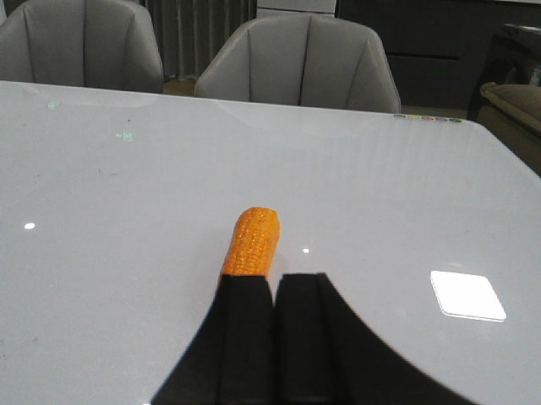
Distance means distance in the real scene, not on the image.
[INFO] line length pixel (x=352, y=345) to pixel (x=45, y=305): 33 centimetres
[INFO] depth to pixel (x=325, y=25): 100 centimetres
[INFO] depth reading for pixel (x=352, y=345): 8 centimetres
